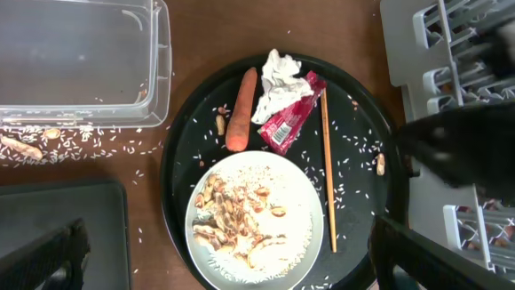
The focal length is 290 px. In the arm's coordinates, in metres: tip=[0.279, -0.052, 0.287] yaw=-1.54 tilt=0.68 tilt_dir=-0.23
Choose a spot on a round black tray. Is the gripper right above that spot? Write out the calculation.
Round black tray: at (342, 268)
Going straight down, the gripper lands at: (184, 199)
Gap right in the image: about 0.226 m
Gap up in the image: about -0.095 m
Image right, in the arm's axes = (cos(yaw), sin(yaw)) = (cos(-1.54), sin(-1.54)) = (0.031, -1.000)
Image up, in the arm's axes = (-sin(yaw), cos(yaw)) = (1.000, 0.031)
Move = gap right * image right + gap up * image up = 0.226 * (0.031, -1.000) + (-0.095) * (1.000, 0.031) = (-0.088, -0.229) m
New position = tip + move = (0.279, -0.052) + (-0.088, -0.229) = (0.191, -0.281) m
Length of the move = sqrt((-0.088)^2 + (-0.229)^2) = 0.245 m
Lined up (within 0.02 m)? 0.245 >= 0.02, so no
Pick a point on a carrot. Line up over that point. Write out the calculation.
Carrot: at (240, 124)
Going straight down, the gripper lands at: (184, 199)
Gap right in the image: about 0.067 m
Gap up in the image: about 0.099 m
Image right, in the arm's axes = (cos(yaw), sin(yaw)) = (cos(-1.54), sin(-1.54)) = (0.031, -1.000)
Image up, in the arm's axes = (-sin(yaw), cos(yaw)) = (1.000, 0.031)
Move = gap right * image right + gap up * image up = 0.067 * (0.031, -1.000) + 0.099 * (1.000, 0.031) = (0.101, -0.064) m
New position = tip + move = (0.279, -0.052) + (0.101, -0.064) = (0.380, -0.116) m
Length of the move = sqrt(0.101^2 + (-0.064)^2) = 0.120 m
Already lined up (within 0.02 m)? 0.120 >= 0.02, so no
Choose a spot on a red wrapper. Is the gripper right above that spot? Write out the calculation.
Red wrapper: at (279, 131)
Going straight down, the gripper lands at: (184, 199)
Gap right in the image: about 0.130 m
Gap up in the image: about 0.097 m
Image right, in the arm's axes = (cos(yaw), sin(yaw)) = (cos(-1.54), sin(-1.54)) = (0.031, -1.000)
Image up, in the arm's axes = (-sin(yaw), cos(yaw)) = (1.000, 0.031)
Move = gap right * image right + gap up * image up = 0.130 * (0.031, -1.000) + 0.097 * (1.000, 0.031) = (0.101, -0.127) m
New position = tip + move = (0.279, -0.052) + (0.101, -0.127) = (0.380, -0.179) m
Length of the move = sqrt(0.101^2 + (-0.127)^2) = 0.162 m
Lined up (within 0.02 m)? 0.162 >= 0.02, so no
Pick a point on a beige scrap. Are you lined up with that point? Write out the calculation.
Beige scrap: at (30, 151)
Going straight down, the gripper lands at: (184, 199)
Gap right in the image: about -0.191 m
Gap up in the image: about 0.057 m
Image right, in the arm's axes = (cos(yaw), sin(yaw)) = (cos(-1.54), sin(-1.54)) = (0.031, -1.000)
Image up, in the arm's axes = (-sin(yaw), cos(yaw)) = (1.000, 0.031)
Move = gap right * image right + gap up * image up = -0.191 * (0.031, -1.000) + 0.057 * (1.000, 0.031) = (0.051, 0.193) m
New position = tip + move = (0.279, -0.052) + (0.051, 0.193) = (0.330, 0.141) m
Length of the move = sqrt(0.051^2 + 0.193^2) = 0.200 m
Lined up (within 0.02 m)? 0.200 >= 0.02, so no
